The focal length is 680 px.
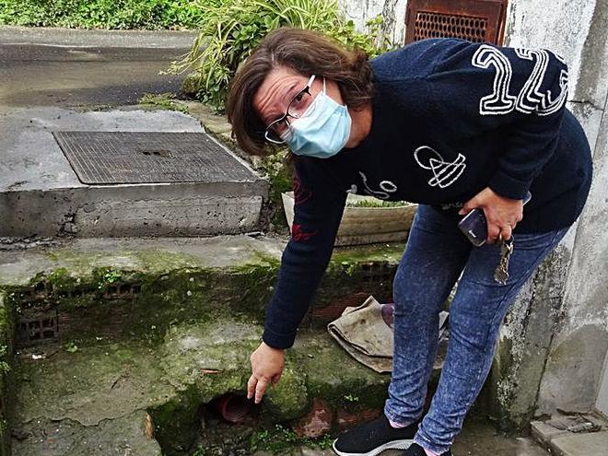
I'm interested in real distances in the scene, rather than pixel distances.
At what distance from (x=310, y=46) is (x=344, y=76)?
0.35 ft

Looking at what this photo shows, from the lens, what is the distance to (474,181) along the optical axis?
1832mm

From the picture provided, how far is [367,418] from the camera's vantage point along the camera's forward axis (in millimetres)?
2785

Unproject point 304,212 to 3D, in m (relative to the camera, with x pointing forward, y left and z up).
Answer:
(1.95, 0.00, 0.04)

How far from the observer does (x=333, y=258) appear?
303 cm

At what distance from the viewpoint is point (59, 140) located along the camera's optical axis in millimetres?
3640

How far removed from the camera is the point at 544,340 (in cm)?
270

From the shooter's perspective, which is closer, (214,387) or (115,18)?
(214,387)

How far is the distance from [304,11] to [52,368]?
2917mm

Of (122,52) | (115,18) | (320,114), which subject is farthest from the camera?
(115,18)

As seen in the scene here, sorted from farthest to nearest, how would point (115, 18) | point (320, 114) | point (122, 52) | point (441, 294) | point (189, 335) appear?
point (115, 18)
point (122, 52)
point (189, 335)
point (441, 294)
point (320, 114)

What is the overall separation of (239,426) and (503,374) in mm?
1087

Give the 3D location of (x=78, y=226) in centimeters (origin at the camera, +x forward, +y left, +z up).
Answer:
(300, 101, 1)

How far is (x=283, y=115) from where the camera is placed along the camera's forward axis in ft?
5.27

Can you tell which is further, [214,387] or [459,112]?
[214,387]

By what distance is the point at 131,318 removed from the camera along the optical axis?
276cm

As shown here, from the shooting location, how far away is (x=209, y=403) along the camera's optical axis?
261cm

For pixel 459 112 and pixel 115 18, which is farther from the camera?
pixel 115 18

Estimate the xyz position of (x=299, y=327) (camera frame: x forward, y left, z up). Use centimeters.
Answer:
(299, 2, -44)

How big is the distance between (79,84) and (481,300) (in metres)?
4.55

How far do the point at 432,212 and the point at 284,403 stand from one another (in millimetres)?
942

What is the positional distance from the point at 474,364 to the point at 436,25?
6.21 ft

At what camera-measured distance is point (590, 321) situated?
8.98 ft
